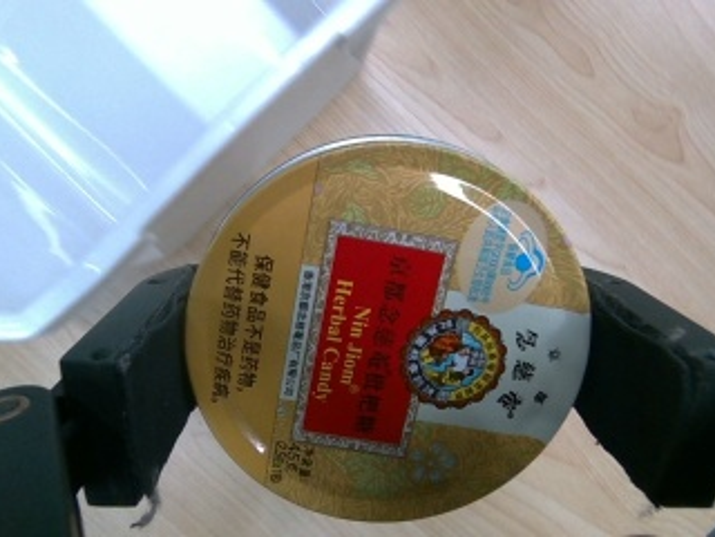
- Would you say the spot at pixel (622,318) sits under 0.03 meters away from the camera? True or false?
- False.
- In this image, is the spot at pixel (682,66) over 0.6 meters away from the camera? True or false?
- False.
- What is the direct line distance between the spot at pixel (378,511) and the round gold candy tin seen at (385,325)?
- 0.034 meters.
